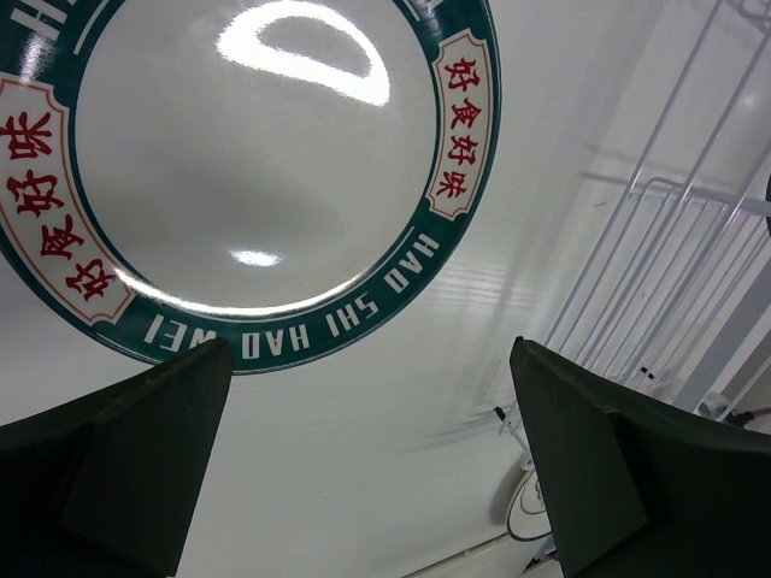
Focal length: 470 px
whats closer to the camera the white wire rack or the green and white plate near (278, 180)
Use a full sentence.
Measured from the camera, the closer of the white wire rack and the green and white plate near (278, 180) is the green and white plate.
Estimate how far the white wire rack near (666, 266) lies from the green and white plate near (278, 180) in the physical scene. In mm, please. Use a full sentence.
The distance of the green and white plate near (278, 180) from the white wire rack near (666, 266) is about 362 millimeters.
